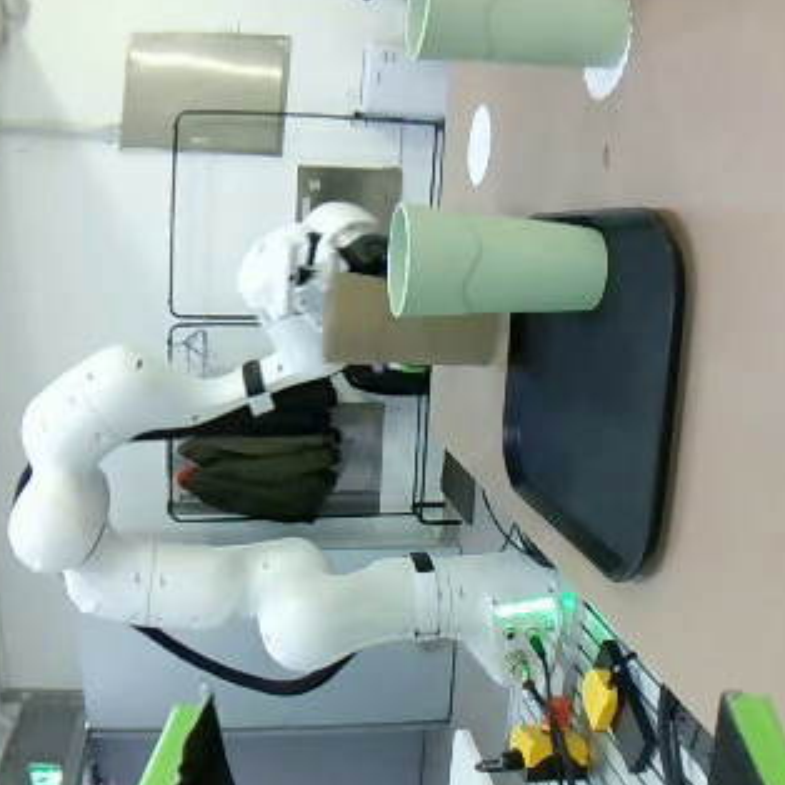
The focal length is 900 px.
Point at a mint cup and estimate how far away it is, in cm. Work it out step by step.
Location: (451, 263)
Edge pixels: (388, 260), (606, 260)
Apparent size = 606 - 388 = 218 px
Physical size: about 16.8 cm
Depth = focal length * physical size / apparent size = 900 * 16.8 / 218 = 69.4 cm
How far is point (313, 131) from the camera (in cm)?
417.2
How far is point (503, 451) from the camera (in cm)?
89.4
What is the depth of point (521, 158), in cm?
88.3
